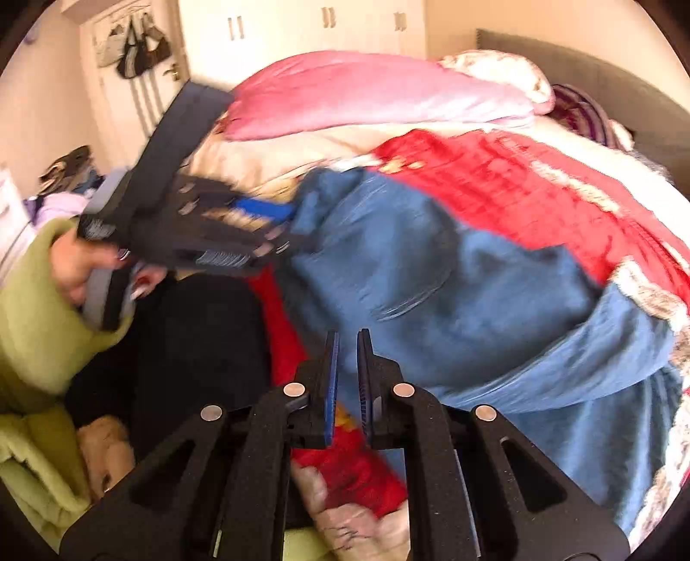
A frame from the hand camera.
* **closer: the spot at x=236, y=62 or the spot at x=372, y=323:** The spot at x=372, y=323
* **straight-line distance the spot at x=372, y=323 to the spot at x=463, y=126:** 71.5 cm
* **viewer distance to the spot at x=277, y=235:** 15.9 cm
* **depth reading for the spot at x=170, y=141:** 9.9 cm
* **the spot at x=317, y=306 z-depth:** 19.5 cm
